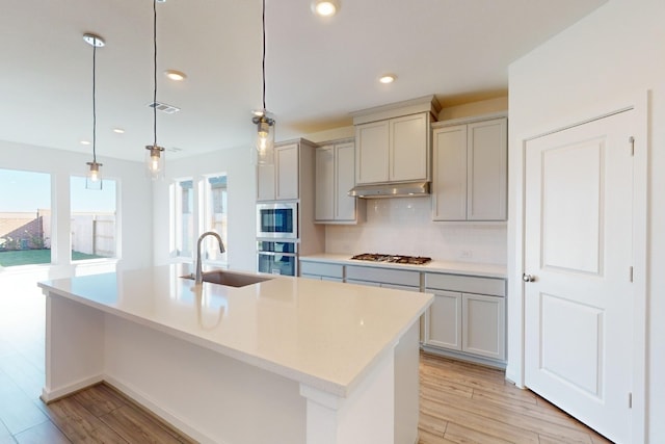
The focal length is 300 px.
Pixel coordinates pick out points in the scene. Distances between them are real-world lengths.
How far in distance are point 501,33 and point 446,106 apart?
1311mm

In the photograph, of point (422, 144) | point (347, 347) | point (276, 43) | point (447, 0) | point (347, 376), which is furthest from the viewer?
point (422, 144)

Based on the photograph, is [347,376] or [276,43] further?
[276,43]

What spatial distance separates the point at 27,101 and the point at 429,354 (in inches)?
204

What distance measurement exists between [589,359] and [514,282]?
2.38ft

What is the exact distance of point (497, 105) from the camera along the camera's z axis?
10.6ft

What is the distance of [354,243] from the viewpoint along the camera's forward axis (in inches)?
165

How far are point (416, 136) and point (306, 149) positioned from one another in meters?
1.48

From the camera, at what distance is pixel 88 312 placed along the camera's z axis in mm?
2445

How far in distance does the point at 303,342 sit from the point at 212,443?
123 centimetres

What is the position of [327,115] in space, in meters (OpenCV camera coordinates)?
(-0.06, -1.35, 3.81)

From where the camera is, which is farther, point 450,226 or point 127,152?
point 127,152

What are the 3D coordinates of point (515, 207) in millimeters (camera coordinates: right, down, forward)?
(1593, -126, 2590)

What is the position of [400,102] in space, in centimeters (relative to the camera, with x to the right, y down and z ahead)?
(76, -133, 331)

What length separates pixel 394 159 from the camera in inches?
135

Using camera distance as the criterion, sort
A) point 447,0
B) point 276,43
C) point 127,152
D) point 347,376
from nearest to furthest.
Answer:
point 347,376
point 447,0
point 276,43
point 127,152

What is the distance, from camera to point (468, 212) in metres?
3.11

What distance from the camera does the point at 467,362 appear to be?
2.96m

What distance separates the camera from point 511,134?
8.63 feet

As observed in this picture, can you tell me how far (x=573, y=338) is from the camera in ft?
6.97

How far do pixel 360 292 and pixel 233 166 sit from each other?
14.3 ft

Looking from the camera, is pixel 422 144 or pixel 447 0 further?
pixel 422 144

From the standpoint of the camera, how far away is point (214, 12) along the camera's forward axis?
1918 mm
